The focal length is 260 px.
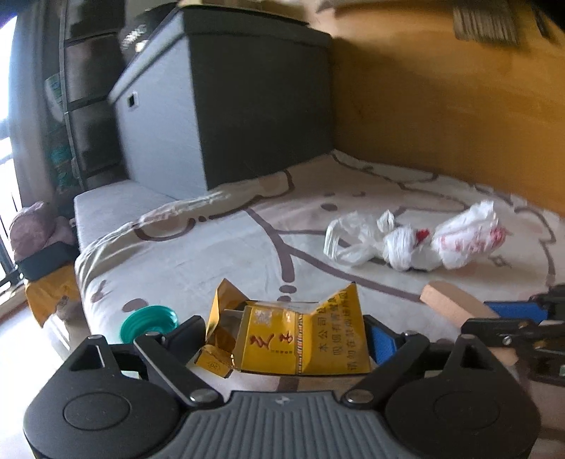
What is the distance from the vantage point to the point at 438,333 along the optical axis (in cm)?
17.4

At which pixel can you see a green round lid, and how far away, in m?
(148, 320), 0.188 m

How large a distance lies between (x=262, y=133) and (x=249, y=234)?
0.760ft

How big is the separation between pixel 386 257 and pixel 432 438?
0.717 feet

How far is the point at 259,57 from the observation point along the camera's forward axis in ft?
1.23

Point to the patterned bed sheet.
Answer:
[212, 254]

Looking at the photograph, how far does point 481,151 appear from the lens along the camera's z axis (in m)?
0.38

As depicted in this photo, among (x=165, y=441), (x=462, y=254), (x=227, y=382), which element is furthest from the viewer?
(x=462, y=254)

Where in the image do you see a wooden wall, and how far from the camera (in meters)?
[441, 106], 0.392 meters

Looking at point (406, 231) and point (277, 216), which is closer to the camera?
point (406, 231)

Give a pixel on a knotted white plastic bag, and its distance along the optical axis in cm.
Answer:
(417,240), 22.7 cm

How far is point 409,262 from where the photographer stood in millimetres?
228

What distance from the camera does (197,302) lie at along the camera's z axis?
22.6 cm

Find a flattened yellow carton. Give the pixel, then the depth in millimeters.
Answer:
(300,339), 118 millimeters

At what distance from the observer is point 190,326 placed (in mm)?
124

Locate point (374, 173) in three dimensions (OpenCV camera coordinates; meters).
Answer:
(0.204, -0.186, 0.537)

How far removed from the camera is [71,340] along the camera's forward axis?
88.1 centimetres

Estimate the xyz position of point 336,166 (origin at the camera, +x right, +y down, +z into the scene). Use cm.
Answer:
(12.4, -21.0, 57.2)

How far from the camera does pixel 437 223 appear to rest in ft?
1.07

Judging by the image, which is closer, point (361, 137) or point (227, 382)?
point (227, 382)

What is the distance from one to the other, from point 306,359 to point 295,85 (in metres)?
0.52

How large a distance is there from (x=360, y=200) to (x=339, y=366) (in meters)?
0.34
